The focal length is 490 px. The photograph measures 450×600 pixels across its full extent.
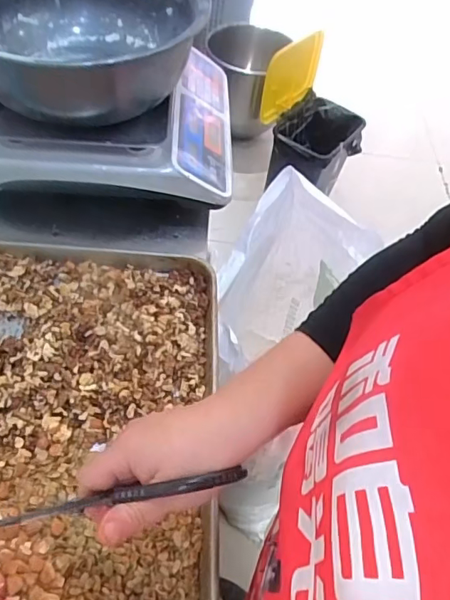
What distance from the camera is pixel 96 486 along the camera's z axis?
326mm

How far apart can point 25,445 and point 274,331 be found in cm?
77.4

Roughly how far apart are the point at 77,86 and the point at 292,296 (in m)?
0.646

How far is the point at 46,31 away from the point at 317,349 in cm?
60.9

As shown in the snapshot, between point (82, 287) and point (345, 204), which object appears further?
point (345, 204)

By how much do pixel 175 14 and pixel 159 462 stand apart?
1.908 ft

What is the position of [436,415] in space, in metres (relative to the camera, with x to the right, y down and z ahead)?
(0.076, 0.042, 0.182)

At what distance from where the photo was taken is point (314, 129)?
1504 mm

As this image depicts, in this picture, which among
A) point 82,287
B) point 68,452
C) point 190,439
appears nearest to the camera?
point 190,439

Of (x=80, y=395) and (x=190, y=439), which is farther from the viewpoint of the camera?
(x=80, y=395)

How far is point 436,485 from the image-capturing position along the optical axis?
17.7 centimetres

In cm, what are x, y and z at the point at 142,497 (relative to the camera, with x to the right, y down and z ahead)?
(-5.2, 12.3, 30.3)

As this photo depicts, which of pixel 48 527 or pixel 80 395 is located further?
pixel 80 395

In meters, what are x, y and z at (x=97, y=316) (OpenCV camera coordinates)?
(-0.143, 0.018, 0.542)

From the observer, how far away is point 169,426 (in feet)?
1.064

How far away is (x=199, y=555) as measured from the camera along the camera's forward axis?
0.433 meters

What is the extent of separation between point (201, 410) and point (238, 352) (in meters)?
0.322

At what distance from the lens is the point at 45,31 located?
668 mm

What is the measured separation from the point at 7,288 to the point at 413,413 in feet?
1.617

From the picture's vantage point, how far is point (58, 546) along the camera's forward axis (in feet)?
1.369

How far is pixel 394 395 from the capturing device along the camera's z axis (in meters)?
0.198

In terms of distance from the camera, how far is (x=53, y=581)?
0.400m

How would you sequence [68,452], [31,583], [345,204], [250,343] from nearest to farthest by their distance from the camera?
[31,583] → [68,452] → [250,343] → [345,204]
